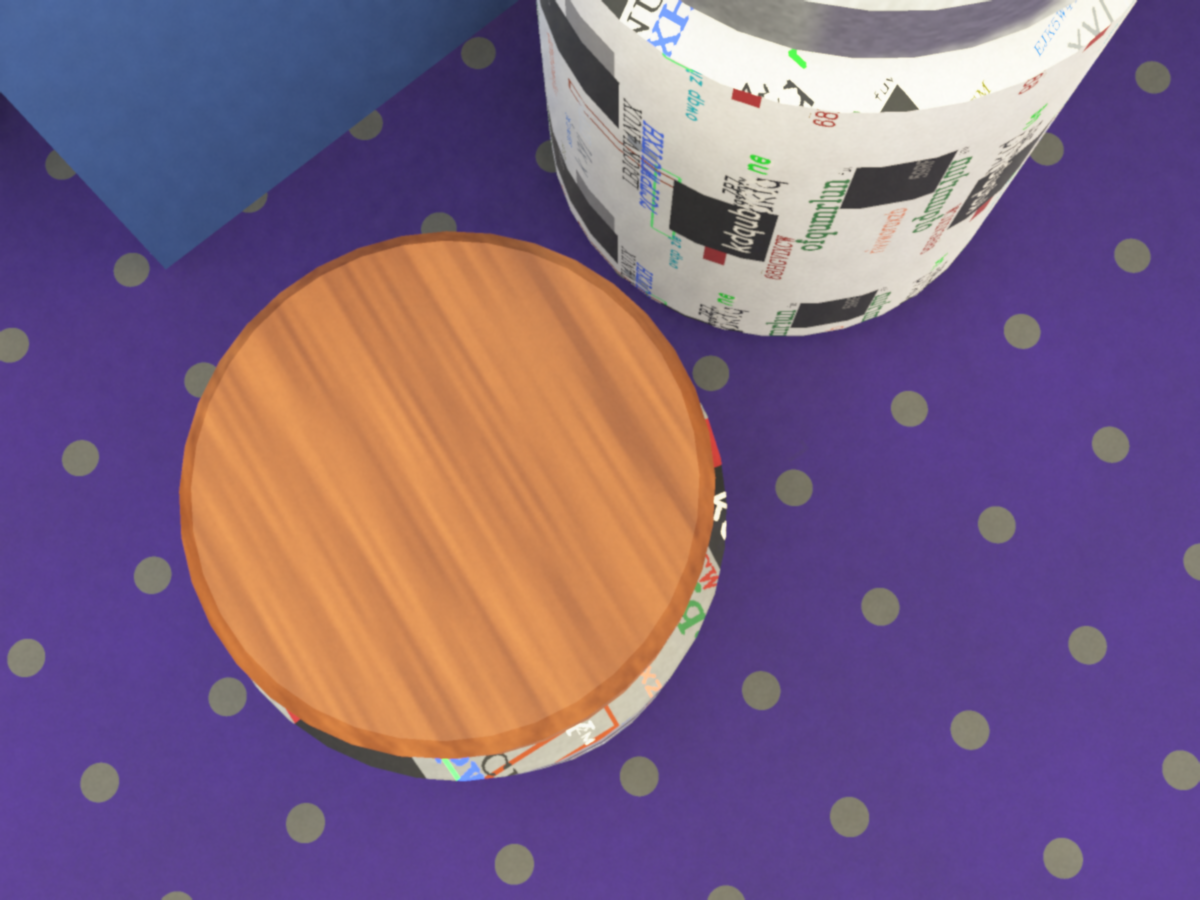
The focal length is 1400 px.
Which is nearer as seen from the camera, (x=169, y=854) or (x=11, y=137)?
(x=169, y=854)

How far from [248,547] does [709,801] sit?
0.12m

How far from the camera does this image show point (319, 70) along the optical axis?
255 mm

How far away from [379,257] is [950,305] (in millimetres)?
138

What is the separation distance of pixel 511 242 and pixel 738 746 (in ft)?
0.39

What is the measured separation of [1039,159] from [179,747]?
0.20m

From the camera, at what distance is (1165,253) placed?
0.896ft

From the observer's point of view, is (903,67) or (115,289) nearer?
(903,67)

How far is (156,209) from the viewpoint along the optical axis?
0.835 ft

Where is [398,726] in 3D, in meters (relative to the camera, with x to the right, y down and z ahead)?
(-0.023, 0.031, 0.159)

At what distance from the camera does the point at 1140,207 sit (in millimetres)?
275

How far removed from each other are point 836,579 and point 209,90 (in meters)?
0.14

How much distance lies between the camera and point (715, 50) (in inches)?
6.75

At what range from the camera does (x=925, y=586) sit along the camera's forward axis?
0.853ft

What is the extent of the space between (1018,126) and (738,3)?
5.2 centimetres

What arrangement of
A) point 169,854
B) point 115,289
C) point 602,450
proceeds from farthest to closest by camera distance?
point 115,289
point 169,854
point 602,450

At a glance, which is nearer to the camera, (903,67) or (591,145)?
(903,67)

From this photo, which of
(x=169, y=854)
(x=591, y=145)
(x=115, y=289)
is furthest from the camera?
(x=115, y=289)

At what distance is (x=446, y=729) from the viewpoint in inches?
6.26

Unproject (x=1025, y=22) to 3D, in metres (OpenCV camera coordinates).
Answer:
(0.050, -0.050, 0.165)

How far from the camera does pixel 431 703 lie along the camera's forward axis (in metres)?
0.16

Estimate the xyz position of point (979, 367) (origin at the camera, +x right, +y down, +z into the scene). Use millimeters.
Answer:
(73, -16, 269)

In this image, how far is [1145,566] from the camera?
0.26 m
